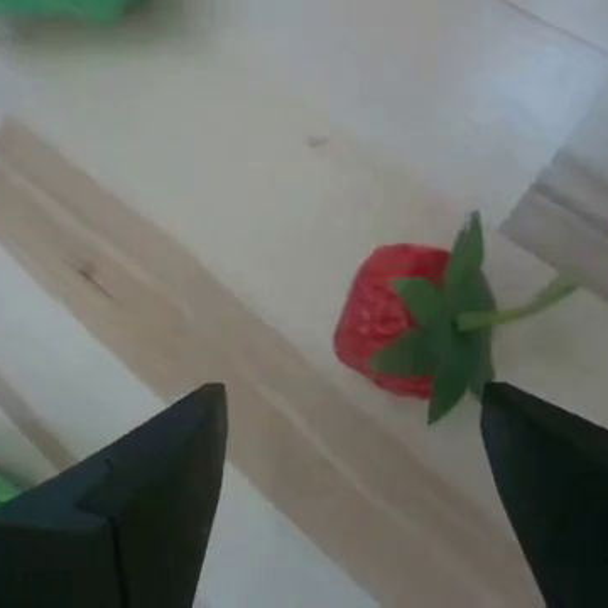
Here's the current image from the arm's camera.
If we only count the gripper's forward direction, how far is the red strawberry seen at (375, 318) from the fingertips, in inches?
0.2 in

In the end effector frame, what up/down move lines me up with the red strawberry seen at (375, 318), in inches?
Up: 0.6 in

